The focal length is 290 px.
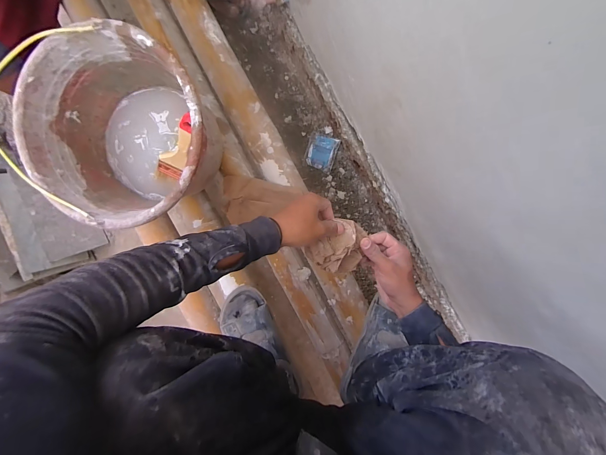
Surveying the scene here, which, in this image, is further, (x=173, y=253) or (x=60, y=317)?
(x=173, y=253)

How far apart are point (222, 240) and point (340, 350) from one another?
1.388 ft

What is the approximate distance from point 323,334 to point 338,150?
1.679 feet

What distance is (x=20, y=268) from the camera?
79.9cm

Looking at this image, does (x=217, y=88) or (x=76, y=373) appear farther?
(x=217, y=88)

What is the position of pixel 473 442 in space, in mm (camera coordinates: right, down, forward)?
(108, 136, 181)

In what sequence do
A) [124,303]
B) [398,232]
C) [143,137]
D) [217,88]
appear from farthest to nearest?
[398,232] > [217,88] > [143,137] > [124,303]

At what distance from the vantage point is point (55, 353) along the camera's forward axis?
18.4cm

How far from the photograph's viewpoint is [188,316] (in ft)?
1.96

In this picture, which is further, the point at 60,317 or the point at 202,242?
the point at 202,242

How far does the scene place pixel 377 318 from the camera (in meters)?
0.55

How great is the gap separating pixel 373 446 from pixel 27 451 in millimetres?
274

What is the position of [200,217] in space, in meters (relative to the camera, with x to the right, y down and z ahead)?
(-0.217, -0.021, 0.604)

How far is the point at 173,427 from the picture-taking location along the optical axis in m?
0.21

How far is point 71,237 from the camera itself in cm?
86.2

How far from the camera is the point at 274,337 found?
1.854 feet

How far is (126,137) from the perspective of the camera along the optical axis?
528mm

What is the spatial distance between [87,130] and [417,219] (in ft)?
2.08

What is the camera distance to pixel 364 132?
606mm

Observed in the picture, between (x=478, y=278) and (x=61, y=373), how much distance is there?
0.49 meters

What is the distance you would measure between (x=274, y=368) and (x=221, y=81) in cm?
54.4

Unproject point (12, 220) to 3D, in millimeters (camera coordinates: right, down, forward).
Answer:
(-813, -20, 803)

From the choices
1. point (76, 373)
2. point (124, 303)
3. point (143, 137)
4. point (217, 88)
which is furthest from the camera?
point (217, 88)
